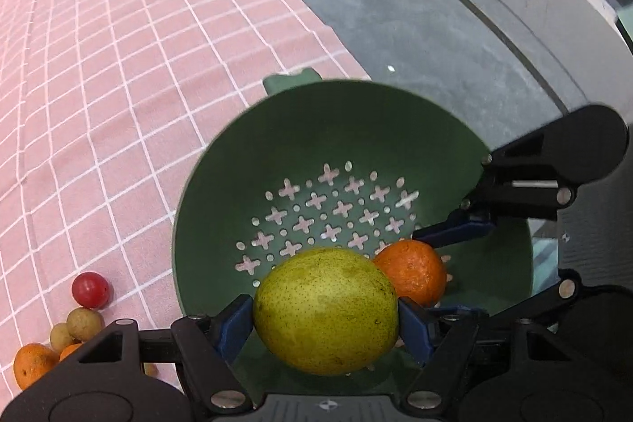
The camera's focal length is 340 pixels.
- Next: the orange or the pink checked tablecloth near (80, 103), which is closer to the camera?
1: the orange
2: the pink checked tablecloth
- 1
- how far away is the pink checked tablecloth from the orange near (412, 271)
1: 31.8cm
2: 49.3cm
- 1
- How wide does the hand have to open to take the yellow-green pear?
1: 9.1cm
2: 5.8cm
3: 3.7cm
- 2
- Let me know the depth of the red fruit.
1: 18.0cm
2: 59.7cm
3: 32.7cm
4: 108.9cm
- 1
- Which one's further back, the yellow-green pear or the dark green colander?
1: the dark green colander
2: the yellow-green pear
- 1
